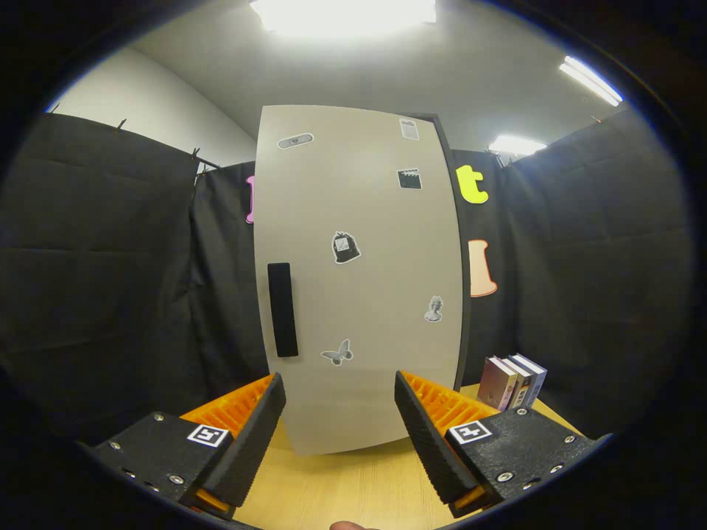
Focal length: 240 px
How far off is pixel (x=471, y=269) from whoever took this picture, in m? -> approximately 1.031 metres
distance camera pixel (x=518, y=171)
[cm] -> approximately 100.0 centimetres
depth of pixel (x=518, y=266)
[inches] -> approximately 39.1 inches
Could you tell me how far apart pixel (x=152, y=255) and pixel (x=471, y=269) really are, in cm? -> approximately 144.4 centimetres
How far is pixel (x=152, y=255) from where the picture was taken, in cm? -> approximately 78.0 centimetres
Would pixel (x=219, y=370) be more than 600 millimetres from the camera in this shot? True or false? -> true
